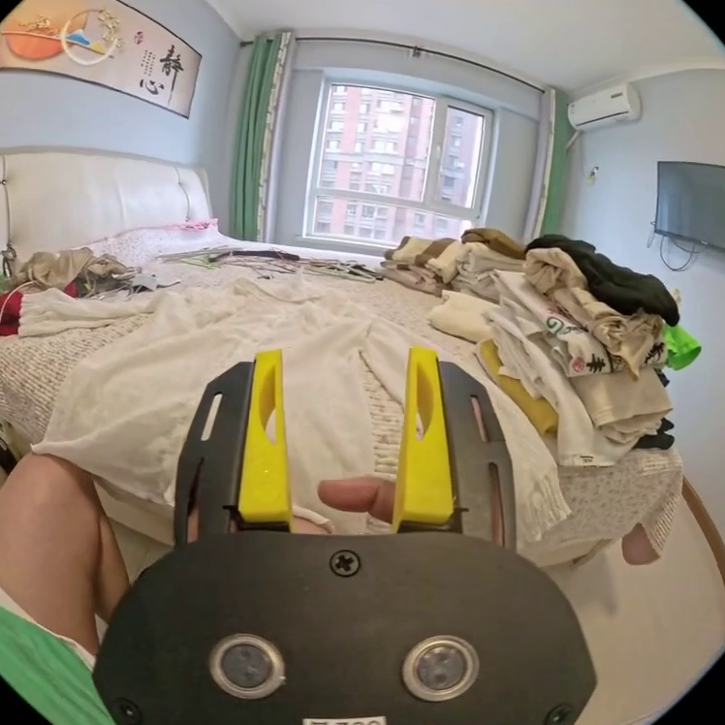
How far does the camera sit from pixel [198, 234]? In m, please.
1.588m.
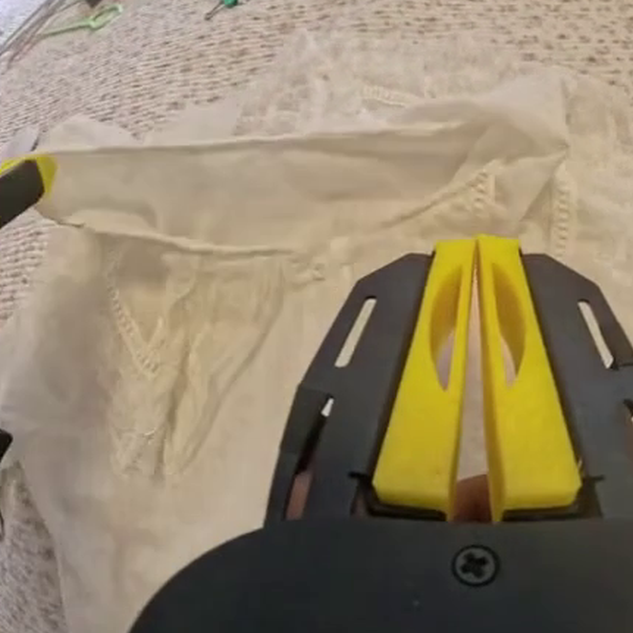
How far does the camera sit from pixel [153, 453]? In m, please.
0.298m.
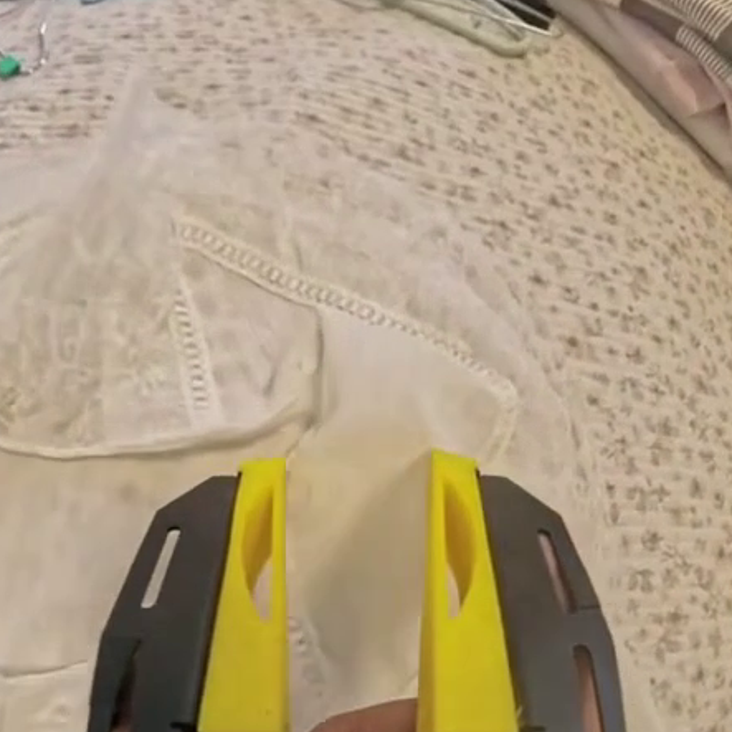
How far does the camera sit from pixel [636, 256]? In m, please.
0.330m.
